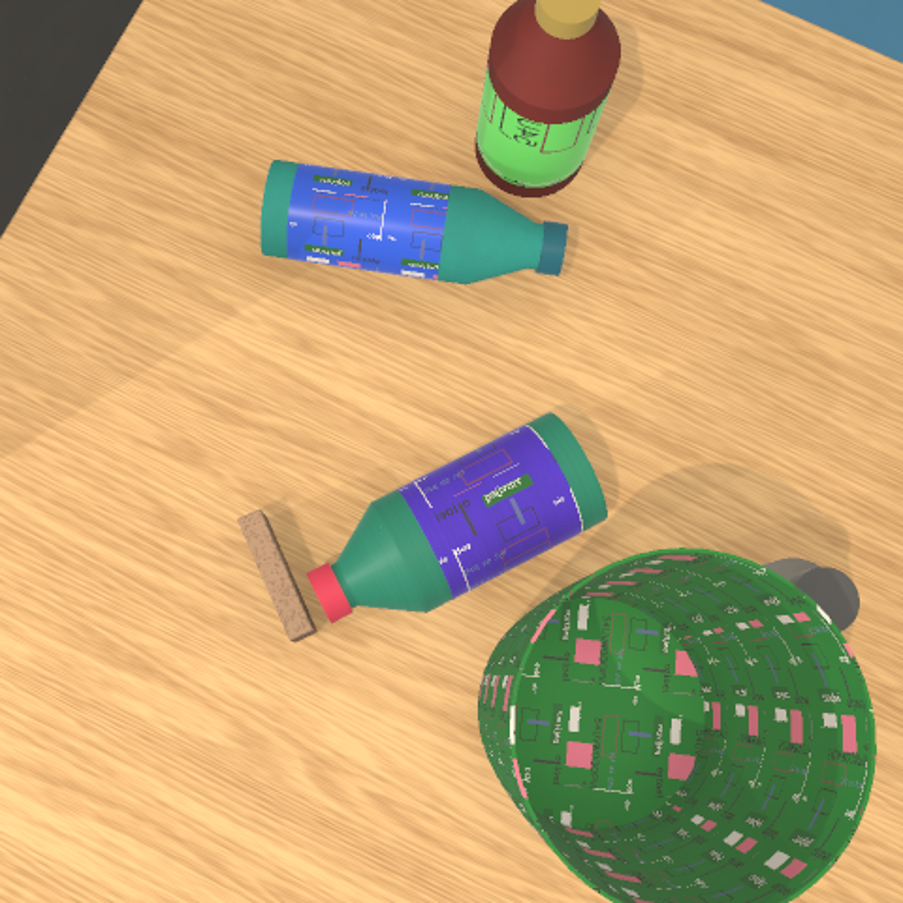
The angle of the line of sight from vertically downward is 12 degrees.
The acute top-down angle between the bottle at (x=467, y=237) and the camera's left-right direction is 8 degrees.
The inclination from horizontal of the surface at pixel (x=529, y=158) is 90 degrees.
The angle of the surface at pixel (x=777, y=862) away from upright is 0 degrees.
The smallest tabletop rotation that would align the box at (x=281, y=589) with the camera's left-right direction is 65 degrees.
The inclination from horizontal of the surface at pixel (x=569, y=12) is 1 degree.
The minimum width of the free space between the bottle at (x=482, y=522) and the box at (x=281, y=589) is 0.8cm.
